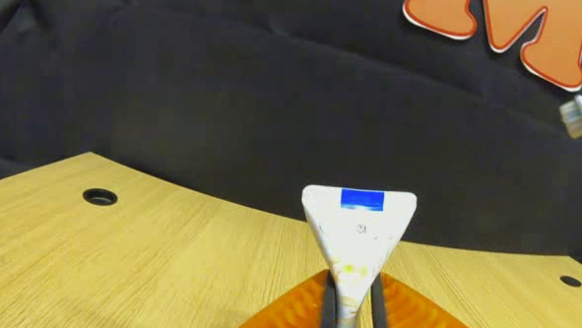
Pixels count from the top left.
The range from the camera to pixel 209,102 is forty-nine centimetres.
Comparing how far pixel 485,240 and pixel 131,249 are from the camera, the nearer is pixel 131,249.
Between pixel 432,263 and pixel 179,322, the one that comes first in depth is pixel 179,322.
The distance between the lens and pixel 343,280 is twelve centimetres.
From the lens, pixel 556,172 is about forty-four centimetres away.
